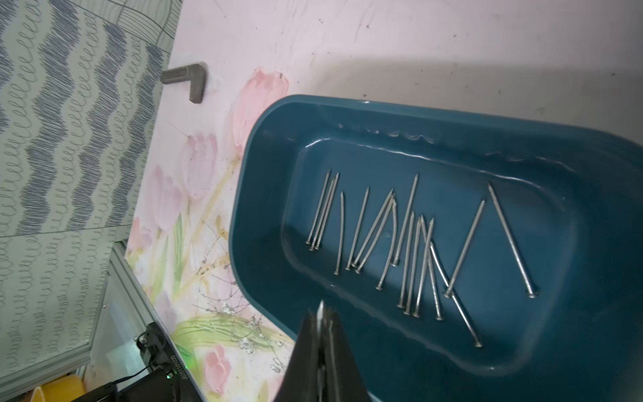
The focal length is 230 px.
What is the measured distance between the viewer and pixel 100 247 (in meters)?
0.48

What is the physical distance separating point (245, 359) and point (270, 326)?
0.07 m

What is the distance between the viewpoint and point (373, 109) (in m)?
0.14

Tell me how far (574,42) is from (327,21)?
190 mm

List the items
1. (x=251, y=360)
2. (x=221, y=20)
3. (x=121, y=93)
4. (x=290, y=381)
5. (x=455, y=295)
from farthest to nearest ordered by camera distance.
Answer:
(x=121, y=93), (x=221, y=20), (x=251, y=360), (x=455, y=295), (x=290, y=381)

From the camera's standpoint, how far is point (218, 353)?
1.037ft

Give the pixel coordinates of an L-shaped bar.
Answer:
[197, 75]

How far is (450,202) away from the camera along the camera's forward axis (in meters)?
0.17

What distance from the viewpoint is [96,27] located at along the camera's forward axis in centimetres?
33.6

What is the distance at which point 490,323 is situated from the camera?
0.16m

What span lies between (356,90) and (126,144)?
1.510 ft

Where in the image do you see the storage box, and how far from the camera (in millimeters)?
[243, 208], 206 millimeters

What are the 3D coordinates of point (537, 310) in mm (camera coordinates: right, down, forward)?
(141, 68, 145)

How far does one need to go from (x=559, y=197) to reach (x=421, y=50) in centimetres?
13.7

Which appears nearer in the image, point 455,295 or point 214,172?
point 455,295

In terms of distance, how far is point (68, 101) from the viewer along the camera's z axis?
0.35 meters

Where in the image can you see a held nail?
(320, 311)

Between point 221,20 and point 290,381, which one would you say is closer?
point 290,381

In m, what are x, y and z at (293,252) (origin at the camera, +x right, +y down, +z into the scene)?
(-0.027, 0.057, 0.243)

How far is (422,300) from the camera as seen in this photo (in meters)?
0.18
